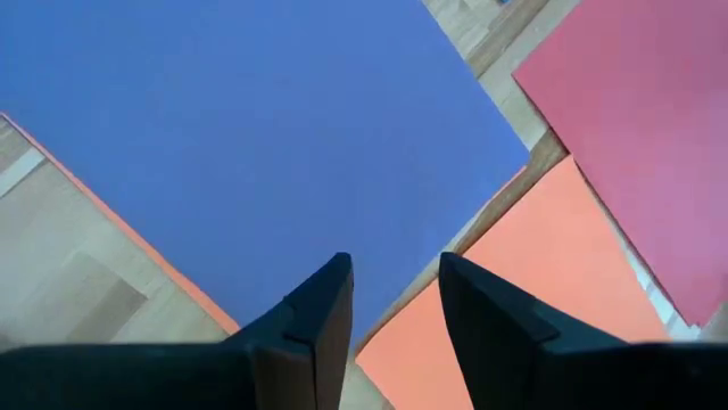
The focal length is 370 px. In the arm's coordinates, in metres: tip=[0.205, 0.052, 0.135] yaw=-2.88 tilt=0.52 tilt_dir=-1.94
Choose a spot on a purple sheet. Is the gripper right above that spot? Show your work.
Purple sheet: pixel (251, 136)
Going straight down, the gripper lands at: (316, 251)
Error right in the image ≈ -0.041 m
Error up in the image ≈ 0.071 m
Image right, in the arm's axes = (cos(yaw), sin(yaw)) = (cos(-2.88), sin(-2.88)) = (-0.966, -0.259)
Image up, in the arm's axes = (-sin(yaw), cos(yaw)) = (0.259, -0.966)
Move = error right × image right + error up × image up = -0.041 × (-0.966, -0.259) + 0.071 × (0.259, -0.966) = (0.058, -0.058) m
Target = tip + move = (0.205, 0.052) + (0.058, -0.058) = (0.263, -0.006) m
Distance to move = √(0.058² + (-0.058)²) = 0.082 m
Lined up (within 0.02 m)? 0.082 ≥ 0.02, so no
